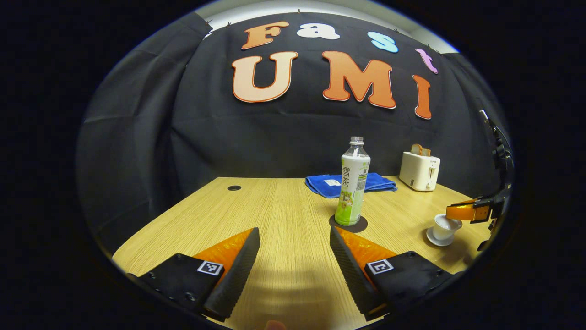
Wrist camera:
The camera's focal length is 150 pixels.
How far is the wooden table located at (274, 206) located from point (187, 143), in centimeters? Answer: 59 cm
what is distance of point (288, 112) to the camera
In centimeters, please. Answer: 61 cm
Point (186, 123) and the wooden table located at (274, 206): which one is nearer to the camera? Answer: the wooden table located at (274, 206)
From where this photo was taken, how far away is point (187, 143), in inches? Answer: 24 in
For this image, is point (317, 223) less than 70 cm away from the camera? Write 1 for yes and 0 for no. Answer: 1
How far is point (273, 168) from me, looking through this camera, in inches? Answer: 27 in
